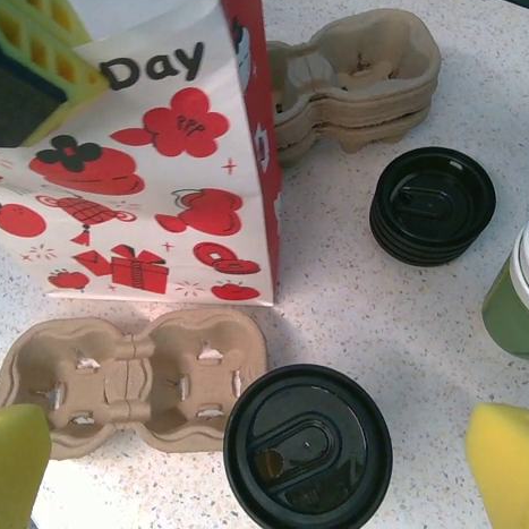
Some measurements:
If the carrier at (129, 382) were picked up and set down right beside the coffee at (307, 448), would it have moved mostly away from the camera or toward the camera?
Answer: Toward the camera.
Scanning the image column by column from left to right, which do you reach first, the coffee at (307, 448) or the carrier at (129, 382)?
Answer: The carrier.
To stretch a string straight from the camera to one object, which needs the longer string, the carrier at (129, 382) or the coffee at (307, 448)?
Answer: The carrier.
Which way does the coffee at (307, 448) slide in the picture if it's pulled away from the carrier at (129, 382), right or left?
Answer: Right.
